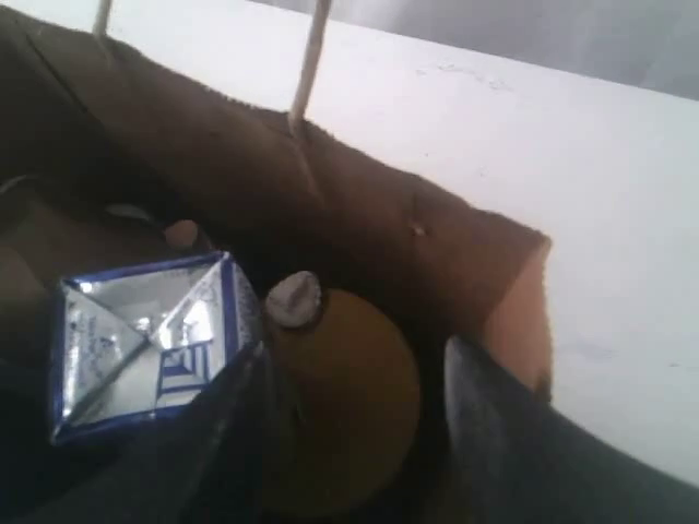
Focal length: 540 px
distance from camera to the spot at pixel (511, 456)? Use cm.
Approx. 7.6 cm.
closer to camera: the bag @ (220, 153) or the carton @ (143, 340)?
The carton.
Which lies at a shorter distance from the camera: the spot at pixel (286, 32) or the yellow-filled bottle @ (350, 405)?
The yellow-filled bottle @ (350, 405).
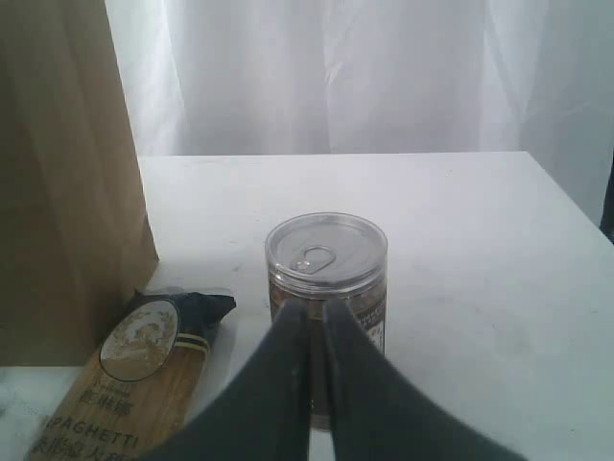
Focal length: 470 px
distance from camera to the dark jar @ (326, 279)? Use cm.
Approx. 26.5 cm.
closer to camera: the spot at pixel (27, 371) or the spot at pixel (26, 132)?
The spot at pixel (26, 132).
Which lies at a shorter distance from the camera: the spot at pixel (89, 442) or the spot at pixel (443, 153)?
The spot at pixel (89, 442).
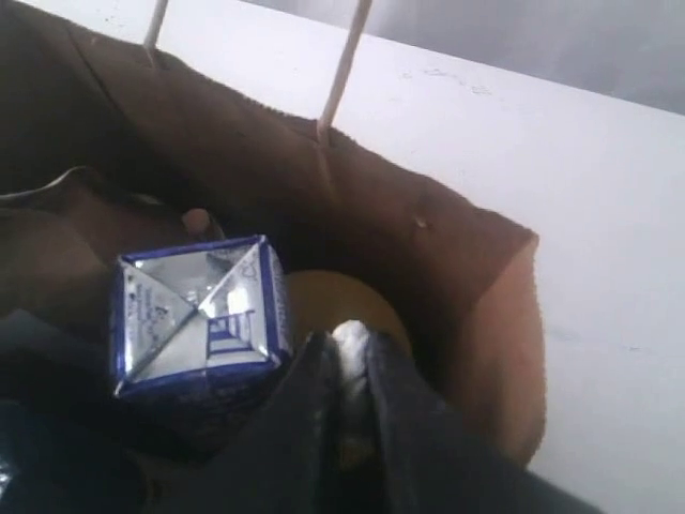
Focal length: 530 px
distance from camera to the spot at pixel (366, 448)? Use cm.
Approx. 10.2 cm.
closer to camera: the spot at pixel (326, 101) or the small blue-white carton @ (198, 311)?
The small blue-white carton @ (198, 311).
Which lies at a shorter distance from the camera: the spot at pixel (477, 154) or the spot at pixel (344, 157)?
The spot at pixel (344, 157).
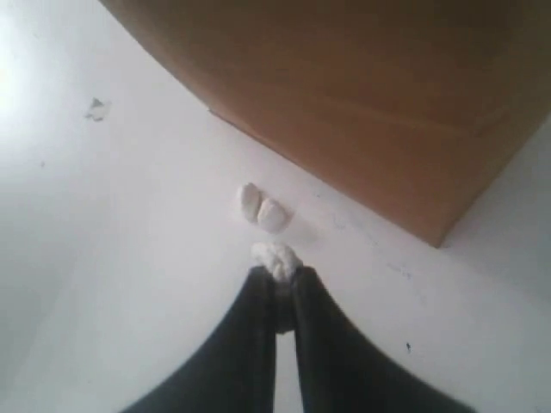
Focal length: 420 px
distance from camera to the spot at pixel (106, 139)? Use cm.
Approx. 37.8 cm.
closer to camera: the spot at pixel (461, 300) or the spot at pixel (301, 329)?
The spot at pixel (301, 329).
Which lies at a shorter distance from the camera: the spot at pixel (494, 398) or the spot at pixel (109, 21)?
The spot at pixel (494, 398).
